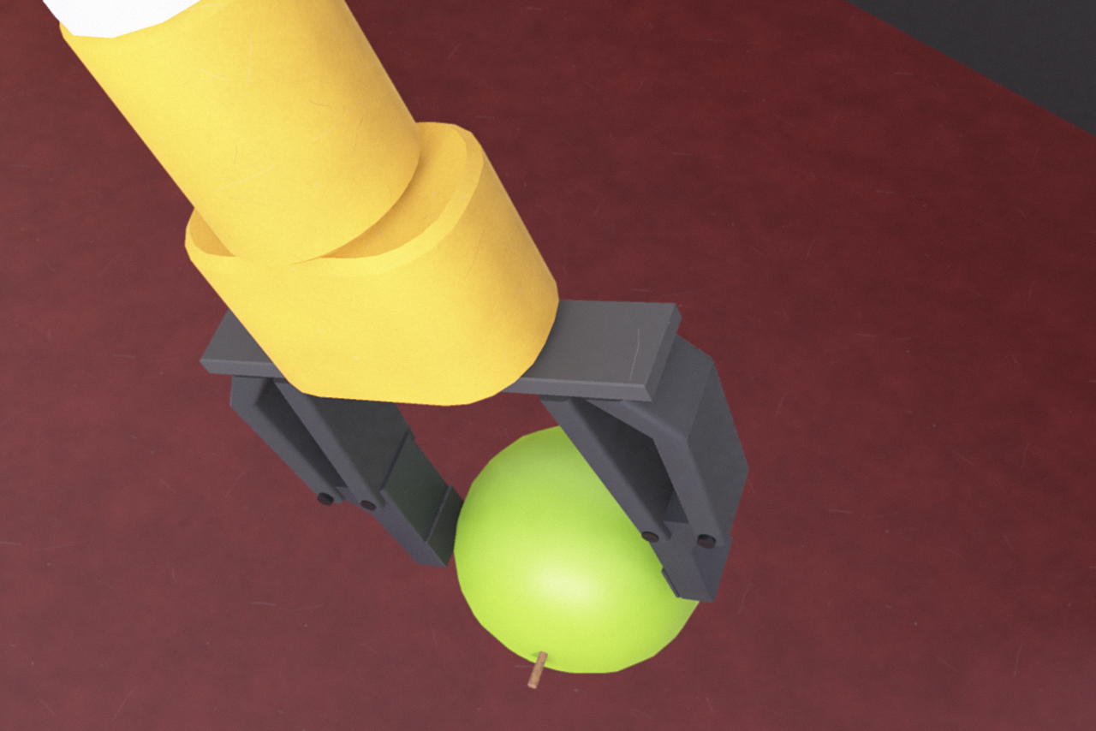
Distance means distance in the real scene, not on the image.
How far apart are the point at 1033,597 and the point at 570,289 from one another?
2.156 feet

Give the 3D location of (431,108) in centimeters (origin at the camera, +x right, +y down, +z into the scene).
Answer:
(-16.4, -36.3, 210.1)

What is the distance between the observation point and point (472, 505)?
1.380 feet

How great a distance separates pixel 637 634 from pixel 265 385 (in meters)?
0.122

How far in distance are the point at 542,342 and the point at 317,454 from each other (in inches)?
4.13

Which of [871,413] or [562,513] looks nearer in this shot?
[562,513]

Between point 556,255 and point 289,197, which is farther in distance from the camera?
point 556,255

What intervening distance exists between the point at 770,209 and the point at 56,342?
922 millimetres

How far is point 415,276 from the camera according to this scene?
30.1 cm

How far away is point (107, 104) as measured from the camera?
207.8 cm

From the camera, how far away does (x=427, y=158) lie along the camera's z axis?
12.31 inches

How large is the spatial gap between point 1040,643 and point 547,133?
0.958 m

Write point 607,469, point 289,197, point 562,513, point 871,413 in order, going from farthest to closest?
point 871,413 → point 562,513 → point 607,469 → point 289,197

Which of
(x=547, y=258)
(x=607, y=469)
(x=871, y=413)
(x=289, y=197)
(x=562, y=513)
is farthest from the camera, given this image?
(x=547, y=258)

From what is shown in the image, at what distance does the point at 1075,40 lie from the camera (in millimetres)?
2064

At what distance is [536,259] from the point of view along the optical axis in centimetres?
33.1

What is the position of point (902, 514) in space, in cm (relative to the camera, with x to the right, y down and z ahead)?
(38.9, 16.3, 163.8)

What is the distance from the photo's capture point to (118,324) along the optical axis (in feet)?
5.863

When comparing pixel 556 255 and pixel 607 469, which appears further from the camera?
pixel 556 255

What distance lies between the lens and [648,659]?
4.915ft

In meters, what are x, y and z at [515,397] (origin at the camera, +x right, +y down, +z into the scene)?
(-0.038, 0.037, 1.733)

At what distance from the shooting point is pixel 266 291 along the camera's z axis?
1.045 ft

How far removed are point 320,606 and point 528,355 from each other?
1243mm
